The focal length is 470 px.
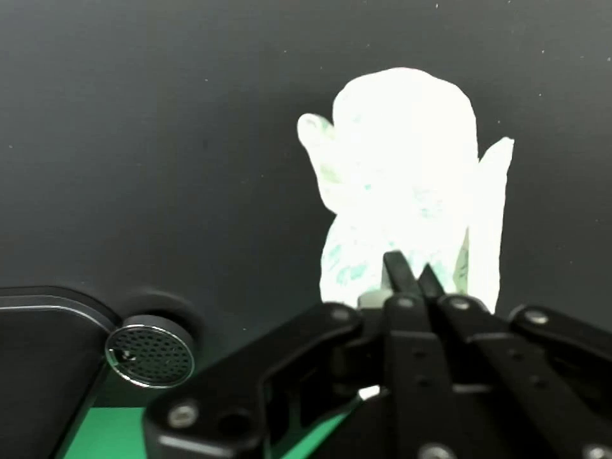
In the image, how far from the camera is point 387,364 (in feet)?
0.31

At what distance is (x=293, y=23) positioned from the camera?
33.8cm

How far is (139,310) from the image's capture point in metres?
0.50

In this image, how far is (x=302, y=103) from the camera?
0.37m

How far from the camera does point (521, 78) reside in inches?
13.74

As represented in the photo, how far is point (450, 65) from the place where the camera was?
34.7cm

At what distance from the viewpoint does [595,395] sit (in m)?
0.10

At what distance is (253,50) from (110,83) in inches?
4.55

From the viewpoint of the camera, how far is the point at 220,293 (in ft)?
1.57

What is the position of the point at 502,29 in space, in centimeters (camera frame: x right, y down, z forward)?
(14.1, -14.3, 33.2)

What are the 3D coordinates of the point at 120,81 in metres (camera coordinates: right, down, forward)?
(-0.143, -0.115, 0.368)

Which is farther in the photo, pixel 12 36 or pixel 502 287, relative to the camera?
pixel 502 287

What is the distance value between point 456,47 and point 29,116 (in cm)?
33.9

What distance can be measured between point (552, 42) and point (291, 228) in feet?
0.83

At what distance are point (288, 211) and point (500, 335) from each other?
0.33 m

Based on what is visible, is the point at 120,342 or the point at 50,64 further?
the point at 120,342

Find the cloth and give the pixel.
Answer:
(402, 146)

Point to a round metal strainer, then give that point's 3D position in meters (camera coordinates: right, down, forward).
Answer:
(150,351), at (-0.161, 0.126, 0.489)

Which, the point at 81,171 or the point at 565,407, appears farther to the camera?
the point at 81,171
